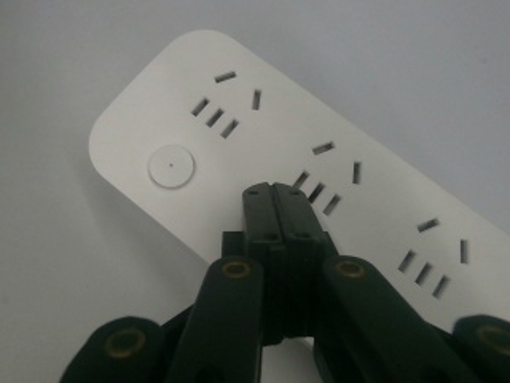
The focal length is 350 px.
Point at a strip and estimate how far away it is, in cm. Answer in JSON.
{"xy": [388, 192], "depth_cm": 11.5}
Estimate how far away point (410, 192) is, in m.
0.115
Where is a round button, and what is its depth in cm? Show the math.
Pixel: (171, 166)
Edge pixels: (149, 167), (193, 167)
Size in pixels = 193 - 149 = 44 px
Real size ≈ 1.4 cm
Distance from the camera = focal length * real size / size in pixels = 350 * 1.4 / 44 = 11.1 cm
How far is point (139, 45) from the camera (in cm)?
16.0
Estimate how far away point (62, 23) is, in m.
0.161
